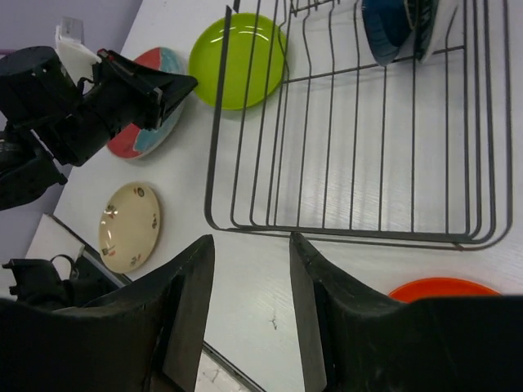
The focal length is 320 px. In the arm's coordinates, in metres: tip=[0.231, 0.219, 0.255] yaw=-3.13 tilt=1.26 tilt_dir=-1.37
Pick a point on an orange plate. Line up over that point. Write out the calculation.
Orange plate: pixel (427, 287)
Going straight down, the gripper lands at: (372, 277)
Offset right in the image ~ 0.051 m
Offset up in the image ~ -0.013 m
Image right, in the arm's axes = (cos(yaw), sin(yaw)) = (cos(-3.13), sin(-3.13)) = (-1.000, -0.012)
Image up, in the arm's axes = (-sin(yaw), cos(yaw)) = (0.012, -1.000)
Move = offset right * image right + offset up * image up = 0.051 * (-1.000, -0.012) + (-0.013) * (0.012, -1.000) = (-0.051, 0.012) m
Goal = tip + move = (0.231, 0.219) + (-0.051, 0.012) = (0.180, 0.231) m
Distance to move = sqrt((-0.051)**2 + 0.012**2) = 0.052 m
Already lined up (within 0.02 m)? 0.052 >= 0.02, so no
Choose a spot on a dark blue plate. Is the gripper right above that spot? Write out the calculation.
Dark blue plate: pixel (389, 20)
Going straight down, the gripper lands at: (372, 277)
Offset right in the image ~ 0.068 m
Offset up in the image ~ 0.199 m
Image right, in the arm's axes = (cos(yaw), sin(yaw)) = (cos(-3.13), sin(-3.13)) = (-1.000, -0.012)
Image up, in the arm's axes = (-sin(yaw), cos(yaw)) = (0.012, -1.000)
Move = offset right * image right + offset up * image up = 0.068 * (-1.000, -0.012) + 0.199 * (0.012, -1.000) = (-0.066, -0.200) m
Goal = tip + move = (0.231, 0.219) + (-0.066, -0.200) = (0.165, 0.019) m
Distance to move = sqrt((-0.066)**2 + (-0.200)**2) = 0.211 m
Lined up (within 0.02 m)? 0.211 >= 0.02, so no
